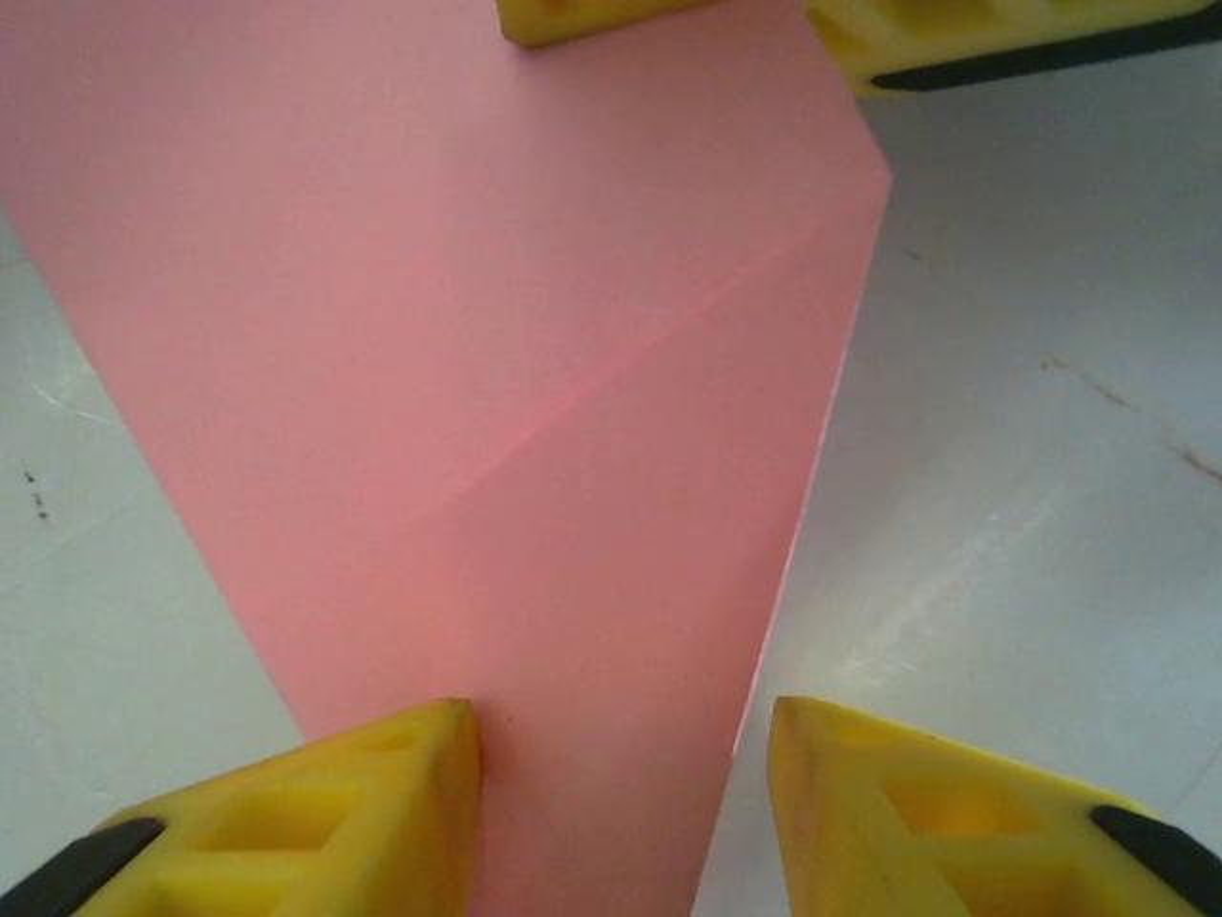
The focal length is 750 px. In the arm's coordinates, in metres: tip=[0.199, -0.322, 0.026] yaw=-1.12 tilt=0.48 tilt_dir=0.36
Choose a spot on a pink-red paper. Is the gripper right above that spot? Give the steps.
Pink-red paper: pixel (461, 323)
Spot straight below the gripper: (621, 712)
Gap right in the image ≈ -0.022 m
Gap up in the image ≈ 0.054 m
Image right, in the arm's axes = (cos(yaw), sin(yaw)) = (cos(-1.12), sin(-1.12)) = (0.436, -0.900)
Image up, in the arm's axes = (-sin(yaw), cos(yaw)) = (0.900, 0.436)
Move = gap right × image right + gap up × image up = -0.022 × (0.436, -0.900) + 0.054 × (0.900, 0.436) = (0.039, 0.043) m
New position = tip + move = (0.199, -0.322) + (0.039, 0.043) = (0.238, -0.279) m
Distance to move = √(0.039² + 0.043²) = 0.058 m
Lined up (within 0.02 m)? 0.058 ≥ 0.02, so no
